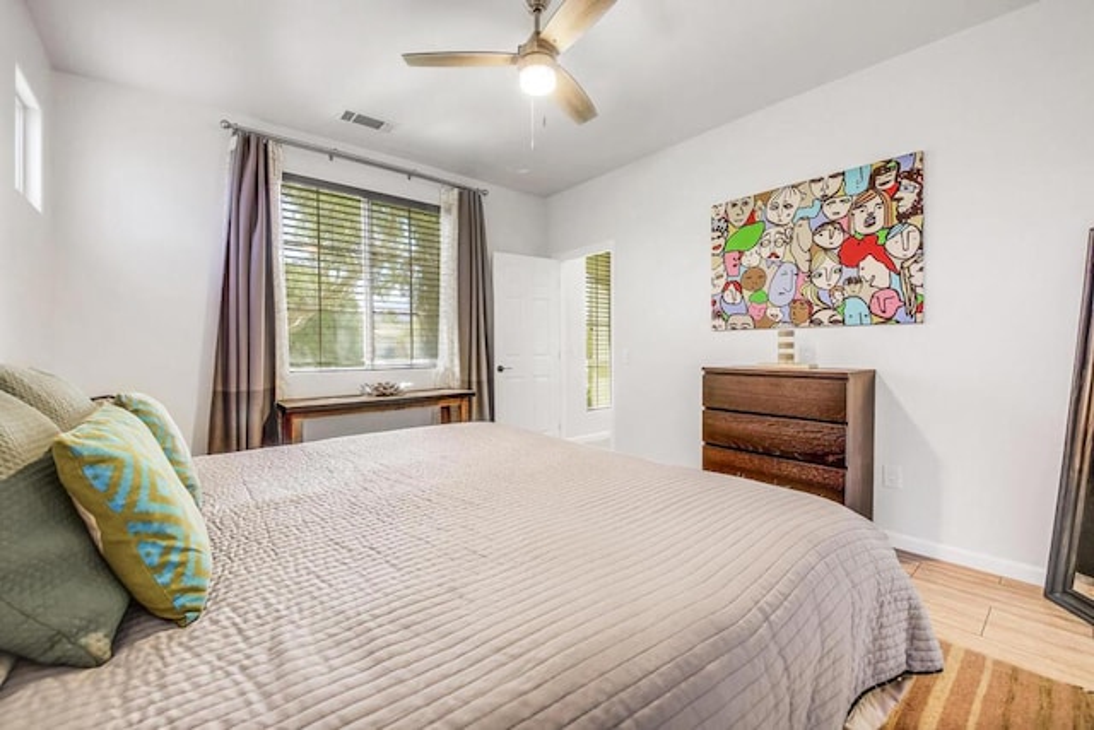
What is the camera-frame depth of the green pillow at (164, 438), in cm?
122.9
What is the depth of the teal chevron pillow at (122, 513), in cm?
77.8
